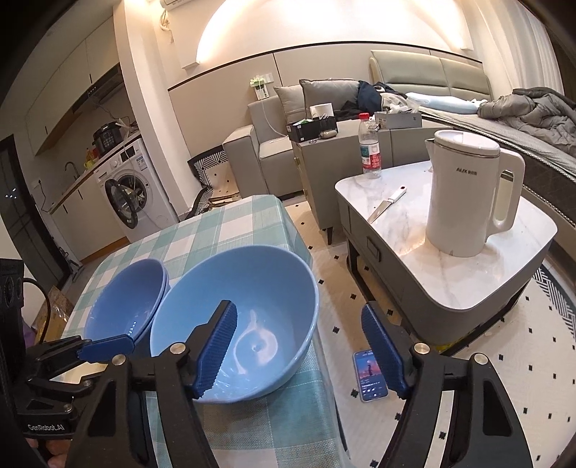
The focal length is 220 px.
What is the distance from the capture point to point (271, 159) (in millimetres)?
1286

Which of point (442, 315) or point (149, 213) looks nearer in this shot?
point (442, 315)

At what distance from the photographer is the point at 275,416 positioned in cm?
16.4

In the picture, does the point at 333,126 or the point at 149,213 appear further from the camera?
the point at 149,213

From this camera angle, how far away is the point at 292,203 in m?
1.44

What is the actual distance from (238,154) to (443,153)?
3.938 feet

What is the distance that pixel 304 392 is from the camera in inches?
7.10

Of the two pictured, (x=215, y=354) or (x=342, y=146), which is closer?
(x=215, y=354)

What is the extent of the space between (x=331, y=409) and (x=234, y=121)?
6.966 feet

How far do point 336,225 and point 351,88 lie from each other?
3.579ft

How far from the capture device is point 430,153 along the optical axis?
33.1cm

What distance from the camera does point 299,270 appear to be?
199mm

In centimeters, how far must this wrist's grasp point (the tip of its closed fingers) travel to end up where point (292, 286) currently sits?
8.1

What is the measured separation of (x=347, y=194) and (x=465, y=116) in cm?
141.9

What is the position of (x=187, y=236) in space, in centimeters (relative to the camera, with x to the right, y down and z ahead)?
(-27.2, -2.9, 48.8)

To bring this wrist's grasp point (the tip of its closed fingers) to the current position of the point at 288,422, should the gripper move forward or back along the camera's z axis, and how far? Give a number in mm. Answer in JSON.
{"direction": "forward", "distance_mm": 29}

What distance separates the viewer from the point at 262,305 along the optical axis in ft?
0.78

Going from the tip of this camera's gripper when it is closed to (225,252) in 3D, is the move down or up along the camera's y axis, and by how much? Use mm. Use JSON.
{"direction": "up", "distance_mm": 32}

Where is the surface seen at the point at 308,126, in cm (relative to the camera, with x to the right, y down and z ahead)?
(3.5, -45.8, 73.5)

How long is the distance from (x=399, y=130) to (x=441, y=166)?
20.66 inches

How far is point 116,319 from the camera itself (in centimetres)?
23.6

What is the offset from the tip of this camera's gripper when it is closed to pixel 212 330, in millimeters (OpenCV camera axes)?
(-39, -1, -42)

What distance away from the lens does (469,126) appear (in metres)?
0.89

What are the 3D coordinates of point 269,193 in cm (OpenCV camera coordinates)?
(-19.5, -37.0, 144.4)

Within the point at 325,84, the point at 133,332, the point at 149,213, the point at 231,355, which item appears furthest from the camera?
the point at 149,213

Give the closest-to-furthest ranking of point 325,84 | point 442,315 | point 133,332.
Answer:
point 133,332
point 442,315
point 325,84

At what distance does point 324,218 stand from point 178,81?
1.94 m
